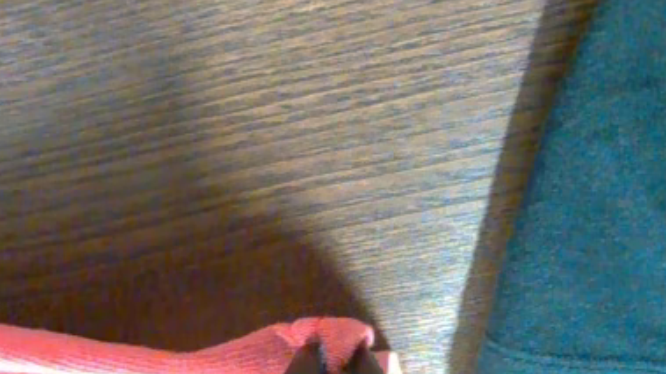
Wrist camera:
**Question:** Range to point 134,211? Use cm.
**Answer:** 16.5 centimetres

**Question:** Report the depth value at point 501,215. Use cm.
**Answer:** 15.7 centimetres

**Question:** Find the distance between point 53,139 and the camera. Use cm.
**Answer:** 16.1 centimetres

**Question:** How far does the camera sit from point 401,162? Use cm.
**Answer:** 15.6 centimetres

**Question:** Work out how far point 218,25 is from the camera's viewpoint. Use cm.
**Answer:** 15.0 centimetres

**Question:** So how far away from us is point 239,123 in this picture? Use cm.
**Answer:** 15.6 centimetres

